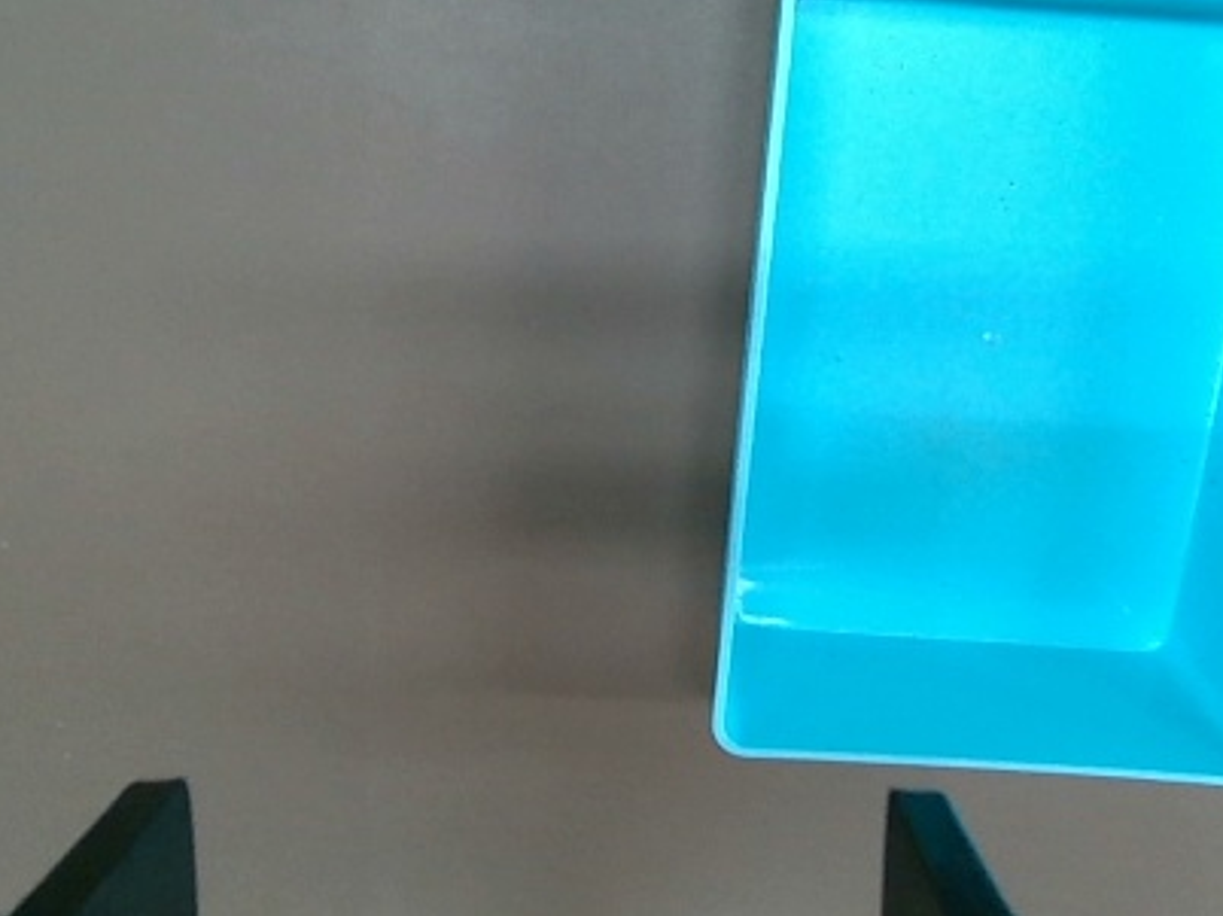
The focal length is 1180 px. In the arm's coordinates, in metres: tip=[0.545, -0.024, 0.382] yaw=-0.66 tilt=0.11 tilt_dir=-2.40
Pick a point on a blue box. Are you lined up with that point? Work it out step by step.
Blue box: pixel (1096, 202)
Going straight down, the gripper lands at: (611, 332)
Offset right in the picture ≈ 0.219 m
Offset up in the picture ≈ 0.056 m
Picture right, in the arm's axes = (cos(yaw), sin(yaw)) = (cos(-0.66), sin(-0.66)) = (0.790, -0.613)
Picture up, in the arm's axes = (-sin(yaw), cos(yaw)) = (0.613, 0.790)
Move = offset right × picture right + offset up × picture up = 0.219 × (0.790, -0.613) + 0.056 × (0.613, 0.790) = (0.207, -0.090) m
Target = tip + move = (0.545, -0.024) + (0.207, -0.090) = (0.752, -0.114) m
Distance to move = √(0.207² + (-0.090)²) = 0.226 m
Lined up (within 0.02 m)? 0.226 ≥ 0.02, so no
